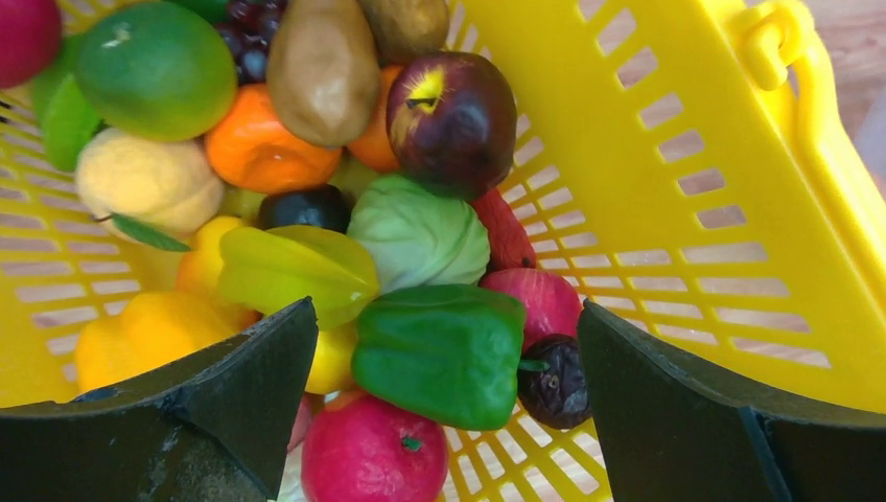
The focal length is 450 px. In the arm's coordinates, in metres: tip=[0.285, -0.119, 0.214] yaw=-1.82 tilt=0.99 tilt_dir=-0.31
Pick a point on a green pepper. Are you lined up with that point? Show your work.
Green pepper: pixel (444, 356)
Going straight down, the gripper lands at: (431, 304)
Error right in the picture: about 0.006 m
Error up in the picture: about -0.024 m
Picture right, in the arm's axes = (cos(yaw), sin(yaw)) = (cos(-1.82), sin(-1.82)) = (-0.247, -0.969)
Picture up, in the arm's axes = (-sin(yaw), cos(yaw)) = (0.969, -0.247)
Move = error right * picture right + error up * picture up = 0.006 * (-0.247, -0.969) + (-0.024) * (0.969, -0.247) = (-0.025, 0.000) m
Goal = tip + move = (0.285, -0.119) + (-0.025, 0.000) = (0.260, -0.119) m
Distance to move = sqrt((-0.025)^2 + 0.000^2) = 0.025 m
Lined up (within 0.02 m)? 0.025 >= 0.02, so no
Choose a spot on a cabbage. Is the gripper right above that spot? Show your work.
Cabbage: pixel (418, 232)
Going straight down, the gripper lands at: (431, 304)
Error right in the picture: about -0.006 m
Error up in the picture: about 0.040 m
Picture right, in the arm's axes = (cos(yaw), sin(yaw)) = (cos(-1.82), sin(-1.82)) = (-0.247, -0.969)
Picture up, in the arm's axes = (-sin(yaw), cos(yaw)) = (0.969, -0.247)
Move = error right * picture right + error up * picture up = -0.006 * (-0.247, -0.969) + 0.040 * (0.969, -0.247) = (0.040, -0.004) m
Goal = tip + move = (0.285, -0.119) + (0.040, -0.004) = (0.325, -0.123) m
Distance to move = sqrt(0.040^2 + (-0.004)^2) = 0.040 m
Lined up (within 0.02 m)? 0.040 >= 0.02, so no
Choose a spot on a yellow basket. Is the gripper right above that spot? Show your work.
Yellow basket: pixel (628, 105)
Going straight down, the gripper lands at: (431, 304)
Error right in the picture: about 0.074 m
Error up in the picture: about 0.082 m
Picture right, in the arm's axes = (cos(yaw), sin(yaw)) = (cos(-1.82), sin(-1.82)) = (-0.247, -0.969)
Picture up, in the arm's axes = (-sin(yaw), cos(yaw)) = (0.969, -0.247)
Move = error right * picture right + error up * picture up = 0.074 * (-0.247, -0.969) + 0.082 * (0.969, -0.247) = (0.061, -0.092) m
Goal = tip + move = (0.285, -0.119) + (0.061, -0.092) = (0.346, -0.211) m
Distance to move = sqrt(0.061^2 + (-0.092)^2) = 0.110 m
Lined up (within 0.02 m)? 0.110 >= 0.02, so no
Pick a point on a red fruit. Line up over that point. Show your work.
Red fruit: pixel (370, 455)
Going straight down, the gripper lands at: (431, 304)
Error right in the picture: about -0.028 m
Error up in the picture: about -0.072 m
Picture right, in the arm's axes = (cos(yaw), sin(yaw)) = (cos(-1.82), sin(-1.82)) = (-0.247, -0.969)
Picture up, in the arm's axes = (-sin(yaw), cos(yaw)) = (0.969, -0.247)
Move = error right * picture right + error up * picture up = -0.028 * (-0.247, -0.969) + (-0.072) * (0.969, -0.247) = (-0.063, 0.045) m
Goal = tip + move = (0.285, -0.119) + (-0.063, 0.045) = (0.222, -0.074) m
Distance to move = sqrt((-0.063)^2 + 0.045^2) = 0.077 m
Already lined up (within 0.02 m)? 0.077 >= 0.02, so no
